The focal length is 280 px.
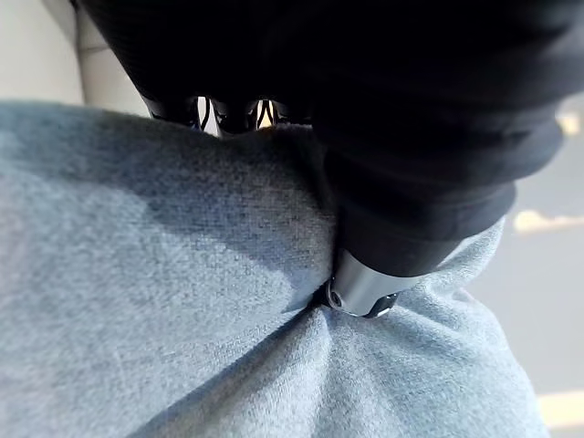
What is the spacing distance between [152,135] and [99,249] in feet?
0.116

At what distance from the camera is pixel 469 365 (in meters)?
0.089

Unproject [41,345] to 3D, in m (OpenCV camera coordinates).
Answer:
(-0.070, 0.032, 0.075)

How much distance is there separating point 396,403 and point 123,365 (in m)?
0.087

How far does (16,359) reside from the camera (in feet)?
0.239

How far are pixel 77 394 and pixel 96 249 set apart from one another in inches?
1.72

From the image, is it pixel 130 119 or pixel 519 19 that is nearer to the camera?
pixel 519 19

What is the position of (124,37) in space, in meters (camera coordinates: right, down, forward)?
(-0.042, -0.045, 0.065)

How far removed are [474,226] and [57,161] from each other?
0.106 m

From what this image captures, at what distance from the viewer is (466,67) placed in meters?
0.046

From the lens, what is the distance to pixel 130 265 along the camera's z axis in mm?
79

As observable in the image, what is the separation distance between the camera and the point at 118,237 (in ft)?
0.256

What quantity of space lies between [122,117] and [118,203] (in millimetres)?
24

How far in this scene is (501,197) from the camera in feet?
0.212

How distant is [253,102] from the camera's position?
90mm

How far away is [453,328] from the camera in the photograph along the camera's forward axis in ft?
0.310

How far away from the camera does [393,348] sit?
0.097 m

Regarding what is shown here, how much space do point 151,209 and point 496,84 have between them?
3.40 inches

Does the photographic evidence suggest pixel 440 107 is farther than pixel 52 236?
No

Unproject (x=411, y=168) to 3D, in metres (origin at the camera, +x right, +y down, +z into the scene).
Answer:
(0.025, -0.013, 0.061)

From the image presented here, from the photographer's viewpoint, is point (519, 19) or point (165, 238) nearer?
point (519, 19)
